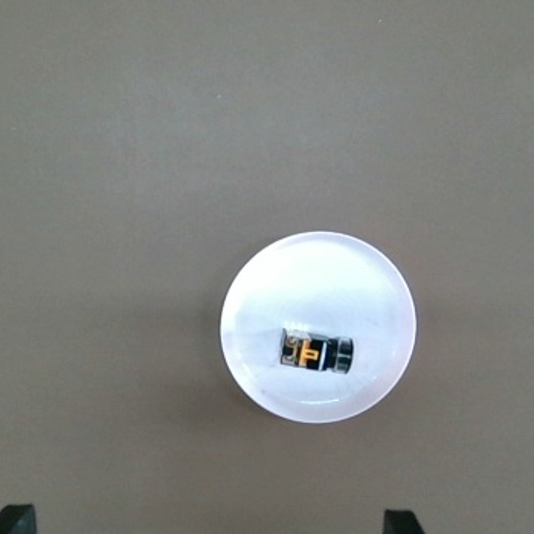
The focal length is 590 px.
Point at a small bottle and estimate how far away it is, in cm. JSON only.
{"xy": [305, 351], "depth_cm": 54.8}
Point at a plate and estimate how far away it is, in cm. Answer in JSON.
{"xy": [319, 313], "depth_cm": 57.7}
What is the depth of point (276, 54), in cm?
53.7
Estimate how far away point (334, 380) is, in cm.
58.6
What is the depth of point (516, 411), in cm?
59.6
